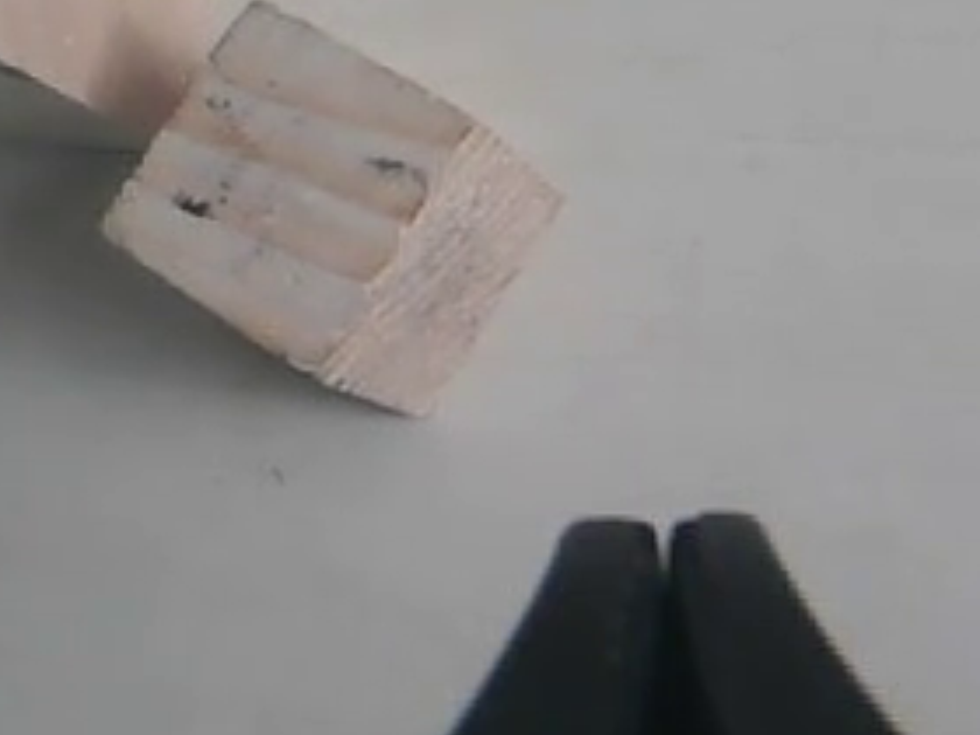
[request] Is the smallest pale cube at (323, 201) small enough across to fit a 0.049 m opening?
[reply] no
